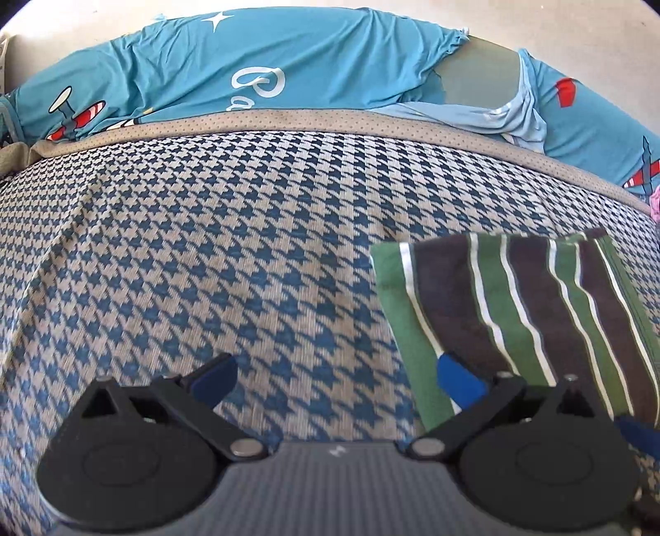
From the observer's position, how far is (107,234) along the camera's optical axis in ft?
0.749

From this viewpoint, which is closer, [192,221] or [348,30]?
[192,221]

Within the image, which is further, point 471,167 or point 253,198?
point 471,167

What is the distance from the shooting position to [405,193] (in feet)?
0.930

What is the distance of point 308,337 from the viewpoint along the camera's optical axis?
191 millimetres

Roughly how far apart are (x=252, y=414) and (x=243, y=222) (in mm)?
158

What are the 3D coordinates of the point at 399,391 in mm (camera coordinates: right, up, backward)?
(36, -63, -169)

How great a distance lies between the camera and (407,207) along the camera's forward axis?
0.270 metres

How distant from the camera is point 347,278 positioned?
22.1cm

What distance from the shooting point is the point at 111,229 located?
0.765 ft

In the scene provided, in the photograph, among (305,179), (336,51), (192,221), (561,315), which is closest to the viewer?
(561,315)

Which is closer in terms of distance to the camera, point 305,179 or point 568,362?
point 568,362

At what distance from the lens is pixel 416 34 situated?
0.302m

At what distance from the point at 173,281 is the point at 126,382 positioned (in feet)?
0.276

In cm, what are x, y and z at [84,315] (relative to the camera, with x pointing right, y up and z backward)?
(-19.4, -2.4, -17.6)

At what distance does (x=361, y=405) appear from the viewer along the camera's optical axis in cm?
16.3

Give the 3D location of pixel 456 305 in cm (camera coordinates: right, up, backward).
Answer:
(7.5, -1.4, -18.5)

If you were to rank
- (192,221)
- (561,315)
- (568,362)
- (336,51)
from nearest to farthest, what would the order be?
(568,362) < (561,315) < (192,221) < (336,51)

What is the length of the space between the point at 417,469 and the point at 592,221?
1.414 ft

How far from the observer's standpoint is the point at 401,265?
18.9cm

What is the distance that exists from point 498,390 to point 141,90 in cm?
52.9

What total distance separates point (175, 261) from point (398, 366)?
0.182 meters

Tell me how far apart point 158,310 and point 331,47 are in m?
0.369
